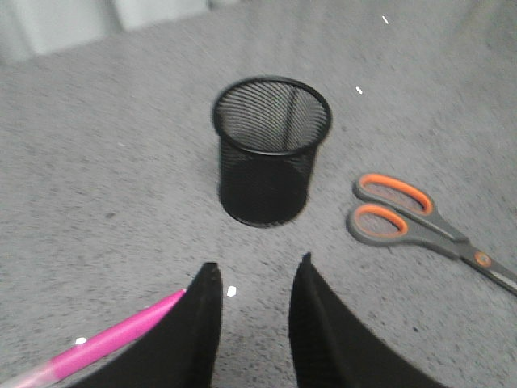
1. Need to know: does aligning with the scissors at x=421, y=226 require a leftward move of the jaws?
nope
2. If the gripper moves 10 in in the direction it points, is it still short of the scissors at x=421, y=226, or not?
nope
